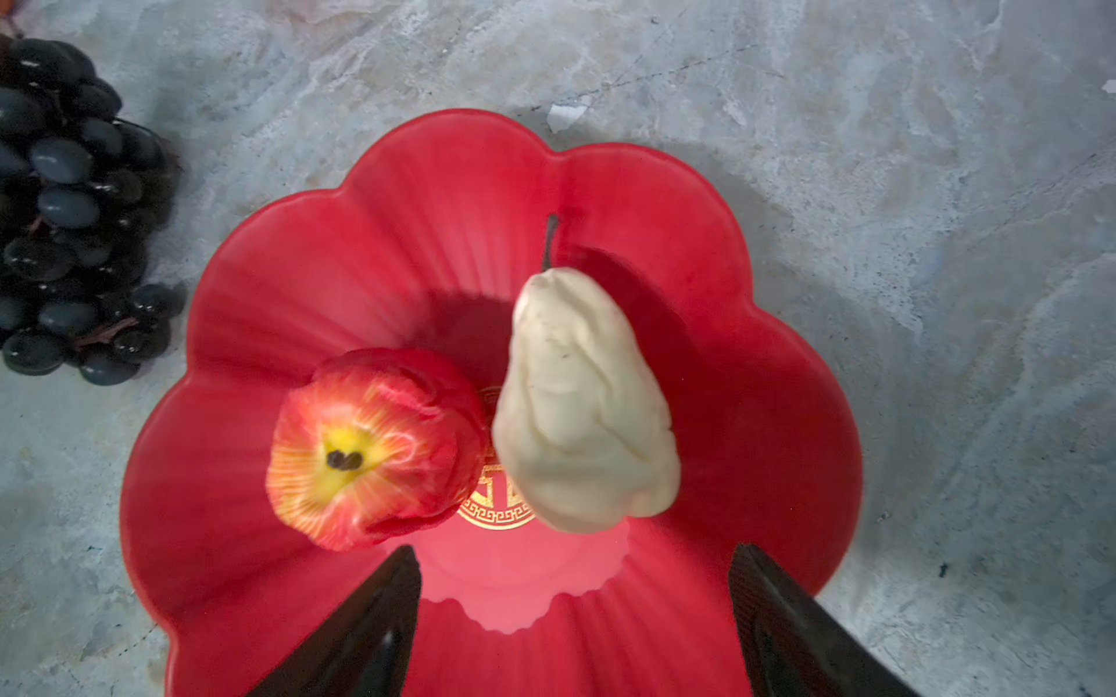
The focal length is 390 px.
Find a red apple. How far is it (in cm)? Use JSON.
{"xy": [367, 449], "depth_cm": 12.1}
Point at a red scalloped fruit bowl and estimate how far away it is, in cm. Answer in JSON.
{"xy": [253, 291], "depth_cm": 16.1}
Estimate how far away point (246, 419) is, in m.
0.162
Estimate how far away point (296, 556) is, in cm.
16.5
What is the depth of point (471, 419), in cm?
14.2
